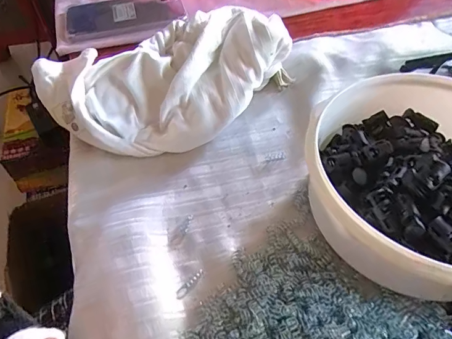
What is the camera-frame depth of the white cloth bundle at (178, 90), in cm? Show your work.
Edge pixels: (49, 113), (292, 41)
Real span parallel to the image plane ≈ 26.9 cm
Apparent span = √((292 - 49)² + (113 - 41)²) = 253 px
Focal length ≈ 370 px
Depth = focal length · real span / apparent span = 370 · 26.9 / 253 = 39.3 cm
